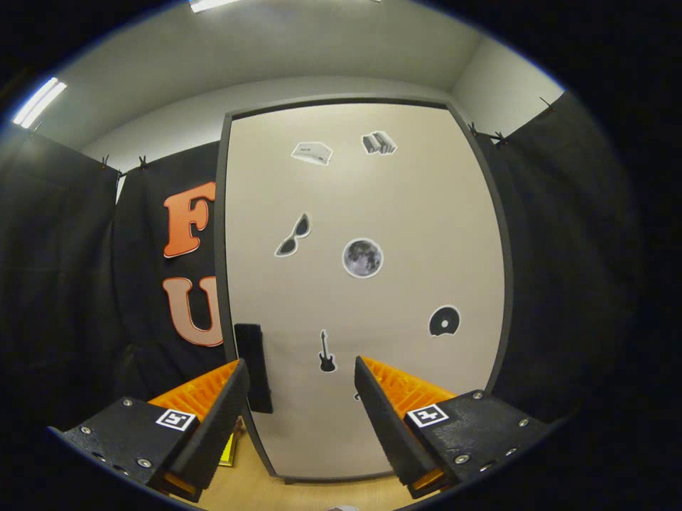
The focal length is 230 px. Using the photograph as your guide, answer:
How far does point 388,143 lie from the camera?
26.9 centimetres

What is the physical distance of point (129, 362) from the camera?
55.1 centimetres

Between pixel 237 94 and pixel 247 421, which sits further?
pixel 237 94

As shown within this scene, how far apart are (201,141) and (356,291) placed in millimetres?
1330

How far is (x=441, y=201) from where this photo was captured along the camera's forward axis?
0.259 meters

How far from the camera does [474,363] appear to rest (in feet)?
0.789

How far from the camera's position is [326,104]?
27.5 centimetres

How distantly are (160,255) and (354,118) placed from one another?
870 mm

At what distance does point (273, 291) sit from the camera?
25.7 centimetres

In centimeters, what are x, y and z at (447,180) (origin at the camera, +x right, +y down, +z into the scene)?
(13.9, -10.9, 26.2)

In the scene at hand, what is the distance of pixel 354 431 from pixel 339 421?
3.5 centimetres

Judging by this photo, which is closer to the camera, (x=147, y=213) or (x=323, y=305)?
(x=323, y=305)

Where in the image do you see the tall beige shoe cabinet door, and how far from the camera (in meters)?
(364, 297), 0.253 meters

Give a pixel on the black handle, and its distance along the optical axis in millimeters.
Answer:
(254,367), 247 millimeters

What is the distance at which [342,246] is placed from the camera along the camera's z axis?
0.259 meters

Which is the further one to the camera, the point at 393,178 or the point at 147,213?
the point at 147,213

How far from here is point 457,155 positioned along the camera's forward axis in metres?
0.265

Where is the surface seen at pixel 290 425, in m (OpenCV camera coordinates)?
(-0.059, 0.277, 0.239)

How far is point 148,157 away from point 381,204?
1.416 meters
